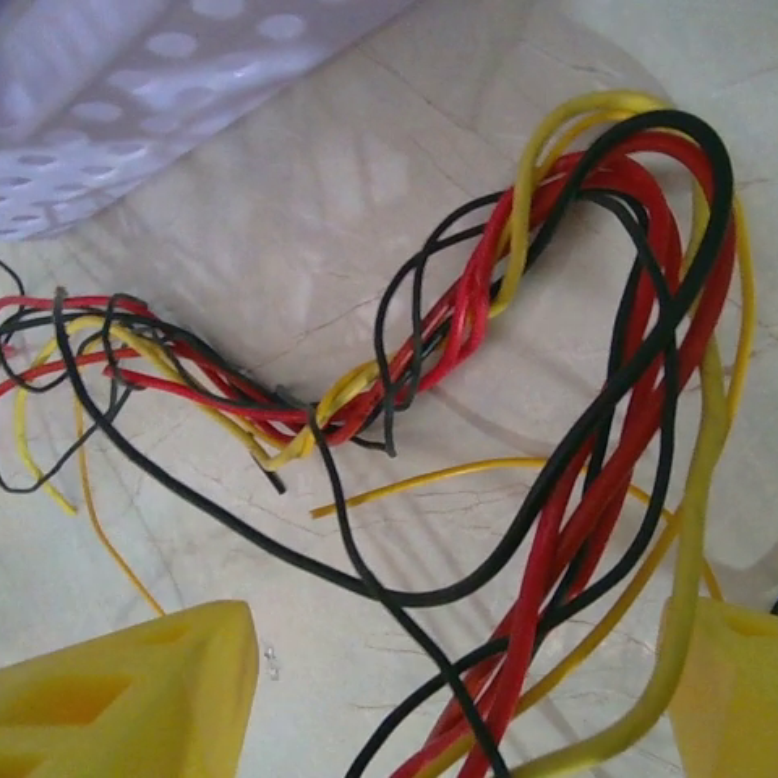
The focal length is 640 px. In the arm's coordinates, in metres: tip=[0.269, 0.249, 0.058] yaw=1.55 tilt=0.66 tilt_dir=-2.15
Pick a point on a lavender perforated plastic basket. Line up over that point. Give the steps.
Lavender perforated plastic basket: at (68, 98)
Spot straight below the gripper: (454, 631)
Error right in the image ≈ -0.086 m
Error up in the image ≈ 0.089 m
Image right, in the arm's axes = (cos(yaw), sin(yaw)) = (cos(1.55), sin(1.55)) = (0.021, 1.000)
Image up, in the arm's axes = (-sin(yaw), cos(yaw)) = (-1.000, 0.021)
Move = error right × image right + error up × image up = -0.086 × (0.021, 1.000) + 0.089 × (-1.000, 0.021) = (-0.091, -0.084) m
New position = tip + move = (0.269, 0.249) + (-0.091, -0.084) = (0.178, 0.165) m
Distance to move = √((-0.091)² + (-0.084)²) = 0.124 m
Lined up to begin with (within 0.02 m)? 0.124 ≥ 0.02, so no
